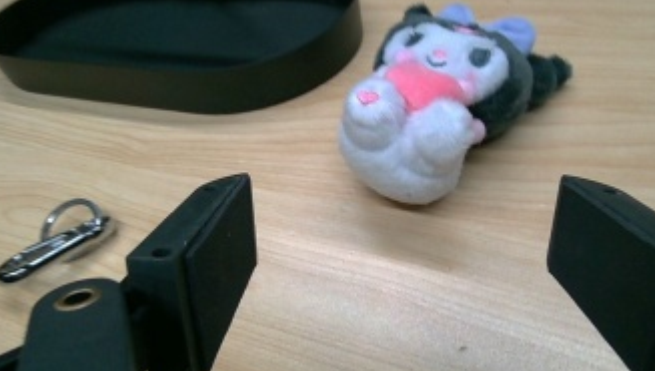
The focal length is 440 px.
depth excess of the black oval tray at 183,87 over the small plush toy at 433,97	92 millimetres
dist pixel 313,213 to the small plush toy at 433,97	74 millimetres
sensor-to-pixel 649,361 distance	68 millimetres
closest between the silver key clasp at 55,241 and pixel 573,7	The silver key clasp at 55,241
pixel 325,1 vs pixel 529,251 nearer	Pixel 529,251
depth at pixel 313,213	197 millimetres
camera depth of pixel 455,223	178 millimetres
